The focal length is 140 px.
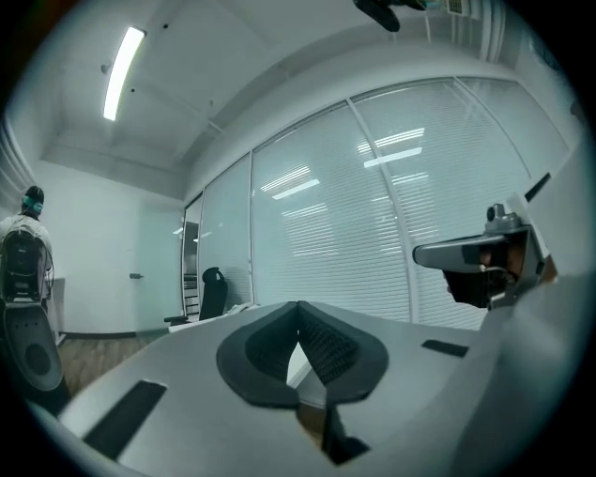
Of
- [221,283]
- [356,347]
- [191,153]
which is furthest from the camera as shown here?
[191,153]

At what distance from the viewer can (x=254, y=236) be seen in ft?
3.991

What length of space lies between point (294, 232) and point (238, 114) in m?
2.528

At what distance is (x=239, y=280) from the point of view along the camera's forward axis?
1246 millimetres

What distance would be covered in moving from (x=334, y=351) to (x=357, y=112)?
4.689 feet

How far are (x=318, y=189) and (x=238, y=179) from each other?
3.392 ft

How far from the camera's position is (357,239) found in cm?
79.5

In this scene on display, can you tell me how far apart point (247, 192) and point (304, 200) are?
0.695m

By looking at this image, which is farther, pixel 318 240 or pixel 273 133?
pixel 273 133

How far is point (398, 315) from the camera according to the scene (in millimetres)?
616

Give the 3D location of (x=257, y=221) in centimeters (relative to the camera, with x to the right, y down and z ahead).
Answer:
(-35.9, -15.4, 122.6)

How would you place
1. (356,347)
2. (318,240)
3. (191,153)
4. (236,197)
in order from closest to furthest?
(356,347)
(318,240)
(236,197)
(191,153)

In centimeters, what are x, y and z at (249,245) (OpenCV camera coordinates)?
(-43.5, 6.3, 122.4)

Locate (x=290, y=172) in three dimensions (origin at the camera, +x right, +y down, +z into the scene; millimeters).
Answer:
(-63, -555, 1120)

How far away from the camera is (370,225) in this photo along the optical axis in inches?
30.19

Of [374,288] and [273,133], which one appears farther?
[273,133]

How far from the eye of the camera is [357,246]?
31.11 inches

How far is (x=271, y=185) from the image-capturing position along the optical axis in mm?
1207

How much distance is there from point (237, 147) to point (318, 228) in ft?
5.475

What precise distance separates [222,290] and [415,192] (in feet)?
5.253

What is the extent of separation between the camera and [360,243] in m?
0.782

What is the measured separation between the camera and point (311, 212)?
971 mm

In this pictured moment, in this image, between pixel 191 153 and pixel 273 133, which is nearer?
pixel 273 133
